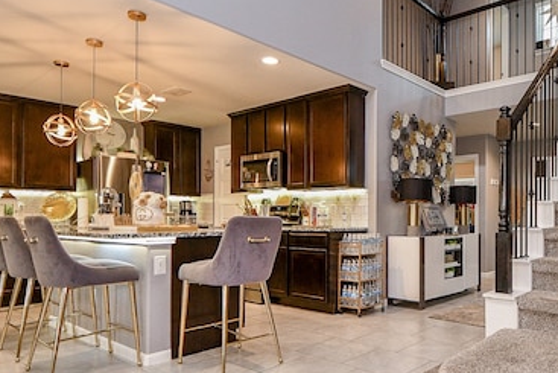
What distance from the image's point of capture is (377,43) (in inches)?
207

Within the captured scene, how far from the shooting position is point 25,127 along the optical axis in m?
6.53

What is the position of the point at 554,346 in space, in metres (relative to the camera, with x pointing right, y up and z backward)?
(1.39, -0.81, -1.97)

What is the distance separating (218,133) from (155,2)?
4.08 meters

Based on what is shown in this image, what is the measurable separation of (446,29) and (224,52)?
15.4ft

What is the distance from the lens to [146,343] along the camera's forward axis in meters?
3.27

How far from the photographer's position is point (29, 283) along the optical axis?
3.62 m

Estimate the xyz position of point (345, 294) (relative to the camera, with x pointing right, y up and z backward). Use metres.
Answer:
(0.73, -1.16, -4.62)

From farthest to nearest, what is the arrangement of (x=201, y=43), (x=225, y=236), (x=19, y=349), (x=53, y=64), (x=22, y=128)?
(x=22, y=128)
(x=53, y=64)
(x=201, y=43)
(x=19, y=349)
(x=225, y=236)

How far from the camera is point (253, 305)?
541 cm

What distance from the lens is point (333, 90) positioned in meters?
5.22

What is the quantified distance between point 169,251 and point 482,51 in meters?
6.52

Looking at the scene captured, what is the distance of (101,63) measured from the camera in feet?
16.2

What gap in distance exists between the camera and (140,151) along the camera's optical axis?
710cm

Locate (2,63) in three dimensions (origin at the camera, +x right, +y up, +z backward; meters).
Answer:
(-2.68, 1.20, -5.10)

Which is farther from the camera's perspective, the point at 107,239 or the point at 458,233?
the point at 458,233

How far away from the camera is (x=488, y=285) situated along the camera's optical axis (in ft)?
20.8

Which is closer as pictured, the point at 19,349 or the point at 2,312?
the point at 19,349

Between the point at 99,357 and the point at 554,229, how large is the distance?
3.45 m

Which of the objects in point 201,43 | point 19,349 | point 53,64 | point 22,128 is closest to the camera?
point 19,349

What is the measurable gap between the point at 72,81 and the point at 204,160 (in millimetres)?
2541

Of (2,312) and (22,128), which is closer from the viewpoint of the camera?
(2,312)

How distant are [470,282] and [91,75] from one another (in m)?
5.17
